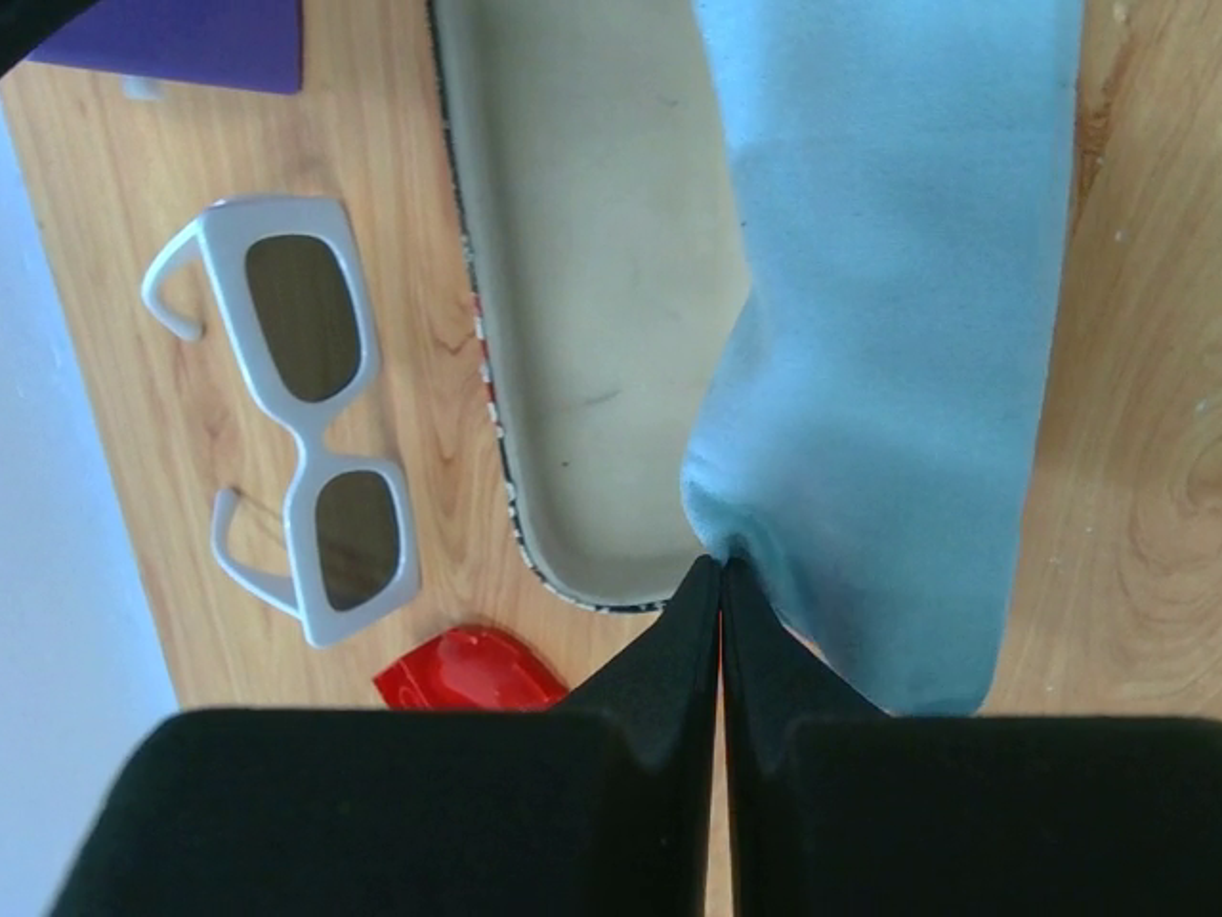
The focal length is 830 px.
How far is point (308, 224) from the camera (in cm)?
24.8
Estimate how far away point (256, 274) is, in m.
0.236
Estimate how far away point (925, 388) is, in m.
0.127
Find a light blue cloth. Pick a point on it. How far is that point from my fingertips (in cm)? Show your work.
Where the fingertips would meet: at (717, 569), depth ≈ 14.9 cm
Light blue cloth: at (894, 100), depth ≈ 12.1 cm
Ahead = object depth - fingertip depth = 12.1 - 14.9 = -2.8 cm
Right of the fingertips ≈ 2.6 cm
Down from the fingertips ≈ -7.3 cm
Straight-line distance = √(ahead² + right² + down²) = √((-2.8)² + 2.6² + (-7.3)²) = 8.2 cm
